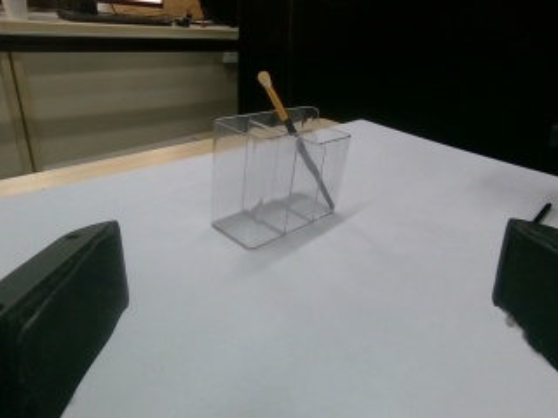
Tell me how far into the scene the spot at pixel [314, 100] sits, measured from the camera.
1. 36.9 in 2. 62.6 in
2. 62.6 in
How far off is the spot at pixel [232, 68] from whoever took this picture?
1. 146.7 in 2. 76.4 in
2. 76.4 in
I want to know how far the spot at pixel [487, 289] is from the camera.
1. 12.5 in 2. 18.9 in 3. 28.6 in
1. 12.5 in
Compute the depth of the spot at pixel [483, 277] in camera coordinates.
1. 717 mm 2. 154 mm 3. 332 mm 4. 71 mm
3. 332 mm
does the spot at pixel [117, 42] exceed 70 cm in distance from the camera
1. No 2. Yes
2. Yes
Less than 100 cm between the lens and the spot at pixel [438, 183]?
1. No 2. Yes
2. Yes
